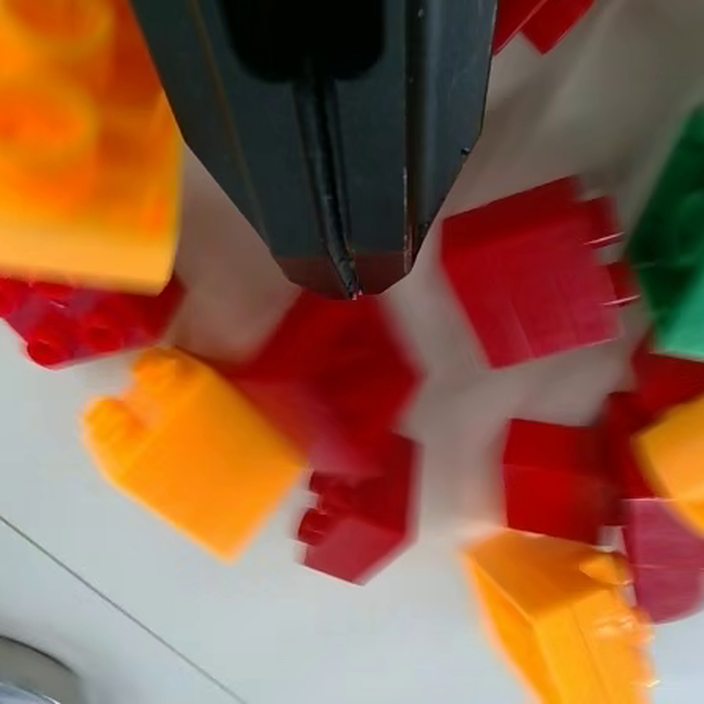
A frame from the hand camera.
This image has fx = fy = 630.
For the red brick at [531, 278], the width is 2.7 cm.
